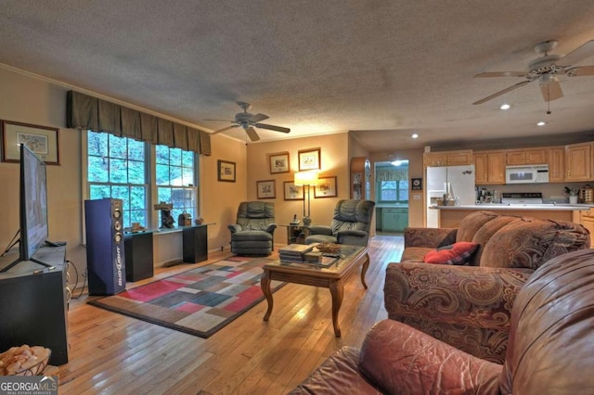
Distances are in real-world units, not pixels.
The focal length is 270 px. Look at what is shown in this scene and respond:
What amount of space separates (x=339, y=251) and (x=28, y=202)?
2.51 meters

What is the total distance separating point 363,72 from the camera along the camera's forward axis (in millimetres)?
2824

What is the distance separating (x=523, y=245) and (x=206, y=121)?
452 cm

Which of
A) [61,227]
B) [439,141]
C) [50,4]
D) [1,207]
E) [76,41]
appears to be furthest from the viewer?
[439,141]

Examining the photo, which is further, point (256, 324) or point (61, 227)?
point (61, 227)

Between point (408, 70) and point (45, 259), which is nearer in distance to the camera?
point (45, 259)

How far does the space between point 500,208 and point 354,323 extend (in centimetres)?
324

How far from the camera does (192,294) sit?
117 inches

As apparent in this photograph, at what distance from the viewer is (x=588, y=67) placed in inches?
84.2

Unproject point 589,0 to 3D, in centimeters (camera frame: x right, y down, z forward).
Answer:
(195, -131, 179)

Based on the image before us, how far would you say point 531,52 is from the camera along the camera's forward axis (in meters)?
2.43

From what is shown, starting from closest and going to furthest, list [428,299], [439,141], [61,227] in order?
[428,299], [61,227], [439,141]

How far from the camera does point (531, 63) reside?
2.45 meters

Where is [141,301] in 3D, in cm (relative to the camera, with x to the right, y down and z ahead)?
(-161, 108, 279)

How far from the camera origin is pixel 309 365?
177 cm

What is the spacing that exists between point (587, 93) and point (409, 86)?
95.4 inches

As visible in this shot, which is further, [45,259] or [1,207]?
[1,207]

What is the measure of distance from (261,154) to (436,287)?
5120mm

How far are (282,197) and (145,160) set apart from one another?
275 centimetres

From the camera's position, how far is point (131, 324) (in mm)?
2324

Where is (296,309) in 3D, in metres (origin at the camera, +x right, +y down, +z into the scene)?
(0.00, 1.10, 2.64)

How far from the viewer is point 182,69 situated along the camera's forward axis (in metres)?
2.71

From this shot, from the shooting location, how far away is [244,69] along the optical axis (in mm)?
2721
